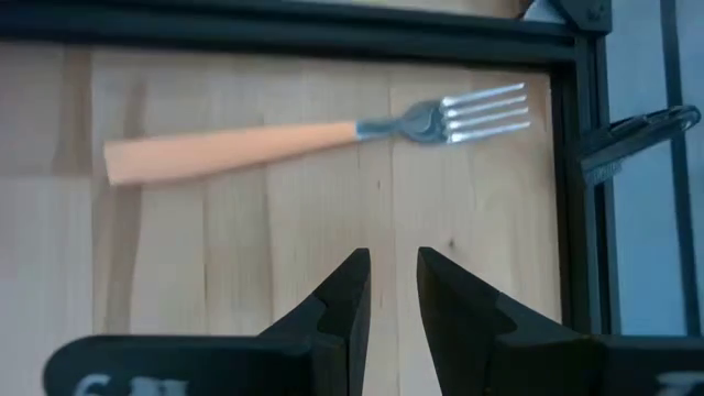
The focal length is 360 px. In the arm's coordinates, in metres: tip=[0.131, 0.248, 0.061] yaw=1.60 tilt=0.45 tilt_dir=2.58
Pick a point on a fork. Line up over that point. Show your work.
Fork: pixel (451, 120)
Spot straight below the gripper: (338, 241)
Gap right in the picture ≈ 0.062 m
Gap up in the picture ≈ 0.064 m
Picture right, in the arm's axes = (cos(yaw), sin(yaw)) = (cos(1.60), sin(1.60)) = (-0.029, 1.000)
Picture up, in the arm's axes = (-sin(yaw), cos(yaw)) = (-1.000, -0.029)
Move = gap right × picture right + gap up × picture up = 0.062 × (-0.029, 1.000) + 0.064 × (-1.000, -0.029) = (-0.066, 0.060) m
Target = tip + move = (0.131, 0.248) + (-0.066, 0.060) = (0.065, 0.308) m
Length of the move = √((-0.066)² + 0.060²) = 0.089 m
Already lined up (within 0.02 m)? 0.089 ≥ 0.02, so no
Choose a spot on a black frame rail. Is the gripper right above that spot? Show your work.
Black frame rail: pixel (350, 32)
Spot straight below the gripper: (338, 241)
Gap right in the picture ≈ 0.003 m
Gap up in the picture ≈ 0.100 m
Picture right, in the arm's axes = (cos(yaw), sin(yaw)) = (cos(1.60), sin(1.60)) = (-0.029, 1.000)
Picture up, in the arm's axes = (-sin(yaw), cos(yaw)) = (-1.000, -0.029)
Move = gap right × picture right + gap up × picture up = 0.003 × (-0.029, 1.000) + 0.100 × (-1.000, -0.029) = (-0.100, 0.000) m
Target = tip + move = (0.131, 0.248) + (-0.100, 0.000) = (0.031, 0.248) m
Length of the move = √((-0.100)² + 0.000²) = 0.100 m
Lined up (within 0.02 m)? 0.100 ≥ 0.02, so no
